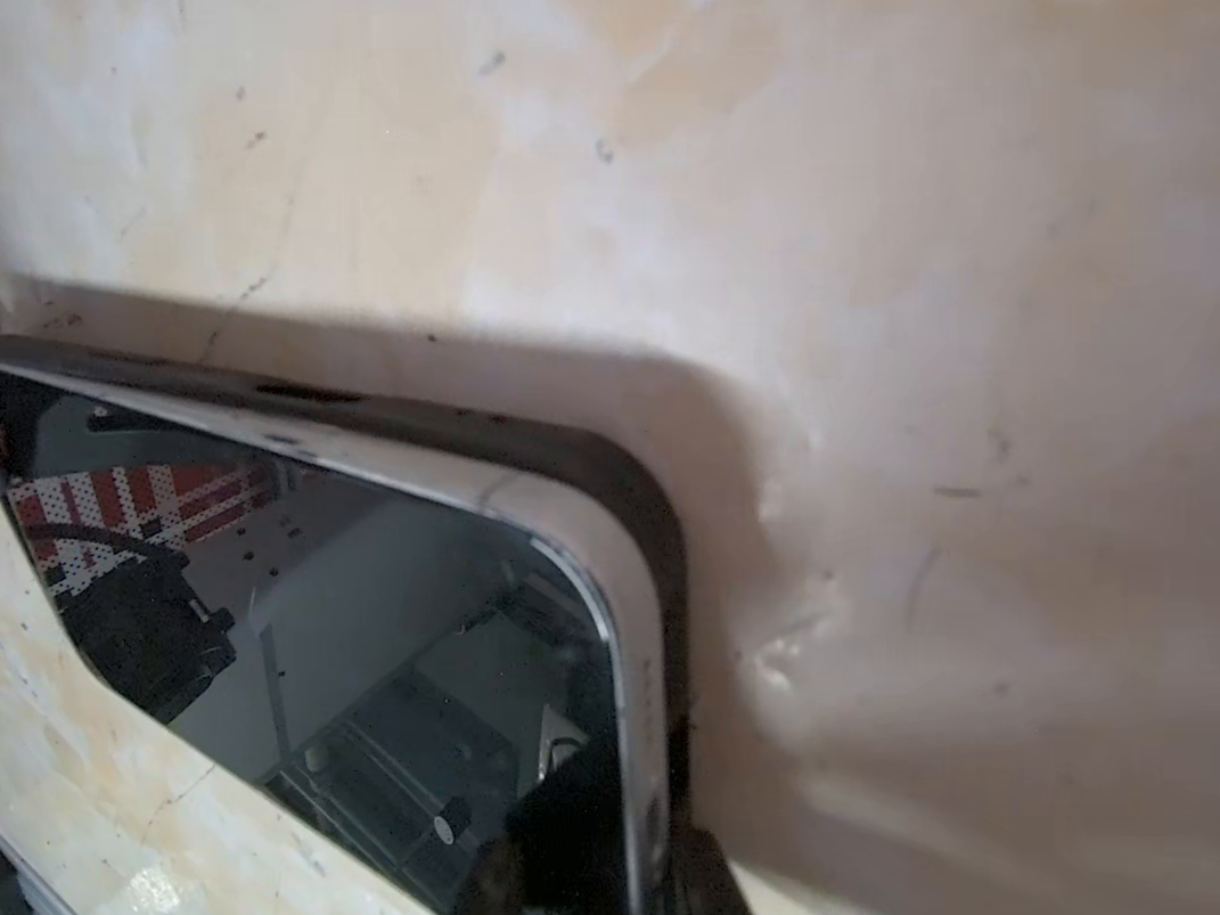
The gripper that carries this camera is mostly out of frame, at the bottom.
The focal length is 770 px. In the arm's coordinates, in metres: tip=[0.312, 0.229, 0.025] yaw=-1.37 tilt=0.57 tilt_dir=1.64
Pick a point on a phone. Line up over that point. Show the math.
Phone: at (379, 589)
Spot straight below the gripper: (588, 899)
Error right in the picture ≈ -0.025 m
Error up in the picture ≈ 0.036 m
Picture right, in the arm's axes = (cos(yaw), sin(yaw)) = (cos(-1.37), sin(-1.37)) = (0.199, -0.980)
Picture up, in the arm's axes = (-sin(yaw), cos(yaw)) = (0.980, 0.199)
Move = error right × picture right + error up × picture up = -0.025 × (0.199, -0.980) + 0.036 × (0.980, 0.199) = (0.030, 0.032) m
Target = tip + move = (0.312, 0.229) + (0.030, 0.032) = (0.342, 0.261) m
Length of the move = √(0.030² + 0.032²) = 0.044 m
Already lined up (within 0.02 m)? 0.044 ≥ 0.02, so no
